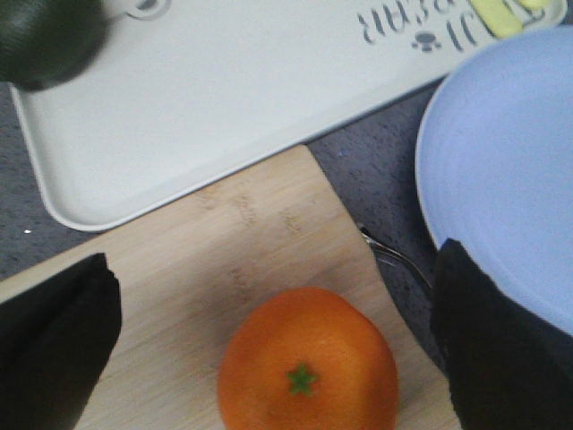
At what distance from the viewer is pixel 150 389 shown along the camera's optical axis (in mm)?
211

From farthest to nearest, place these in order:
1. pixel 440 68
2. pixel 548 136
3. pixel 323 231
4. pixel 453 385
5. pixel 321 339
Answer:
pixel 440 68, pixel 548 136, pixel 323 231, pixel 321 339, pixel 453 385

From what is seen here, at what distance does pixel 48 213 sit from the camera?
260mm

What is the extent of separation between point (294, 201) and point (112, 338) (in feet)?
0.53

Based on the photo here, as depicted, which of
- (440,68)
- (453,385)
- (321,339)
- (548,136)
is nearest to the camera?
(453,385)

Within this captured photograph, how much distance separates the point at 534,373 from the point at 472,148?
0.23 meters

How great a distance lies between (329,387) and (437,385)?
3.17 inches

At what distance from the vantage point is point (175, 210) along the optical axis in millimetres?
246

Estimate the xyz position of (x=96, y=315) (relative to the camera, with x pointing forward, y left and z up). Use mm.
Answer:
(88, 38, -24)

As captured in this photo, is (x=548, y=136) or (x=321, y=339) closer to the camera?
(x=321, y=339)

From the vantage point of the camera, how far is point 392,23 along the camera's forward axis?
12.58 inches

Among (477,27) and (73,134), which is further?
(477,27)

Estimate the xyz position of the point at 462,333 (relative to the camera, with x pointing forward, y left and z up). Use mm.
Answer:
(88, -35, -28)

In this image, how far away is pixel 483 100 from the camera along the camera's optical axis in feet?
0.93

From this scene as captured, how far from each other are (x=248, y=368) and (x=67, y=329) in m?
0.10

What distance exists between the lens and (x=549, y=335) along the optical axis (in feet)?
0.23

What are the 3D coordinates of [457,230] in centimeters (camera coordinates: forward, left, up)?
(24.6, -9.5, -2.0)

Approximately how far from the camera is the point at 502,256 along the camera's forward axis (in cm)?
24.6

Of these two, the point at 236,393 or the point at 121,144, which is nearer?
the point at 236,393

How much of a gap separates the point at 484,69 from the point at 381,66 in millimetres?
65

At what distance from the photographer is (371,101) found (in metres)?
0.28

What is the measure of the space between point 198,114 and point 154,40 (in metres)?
0.07

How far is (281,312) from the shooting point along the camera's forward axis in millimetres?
174
